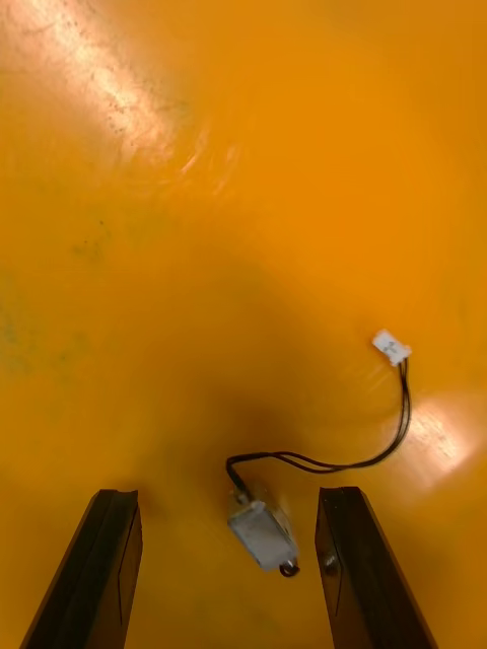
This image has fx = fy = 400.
### camera to the black lead seen at (357, 465) distance pls
[metres] Leave out the unit.
0.115

### camera to the spot at pixel (195, 69) distance pls
[metres] Leave out the unit.
0.091

### camera to the spot at pixel (256, 479) distance pls
[metres] Leave out the unit.
0.112

### camera to the white plug seen at (390, 348) distance pls
[metres] Leave out the unit.
0.102

### camera to the spot at pixel (290, 344) distance pls
[metres] Leave out the unit.
0.106

### camera to the spot at pixel (186, 386) distance pls
[metres] Leave out the unit.
0.105

### Is the spot at pixel (464, 615) more distant from the camera than 0.19 m? Write 1 for yes and 0 for no.
0

### Find the real distance, not the image one, between the spot at pixel (256, 479) and the white plug seen at (390, 348). [metres] Leave out the unit.
0.052

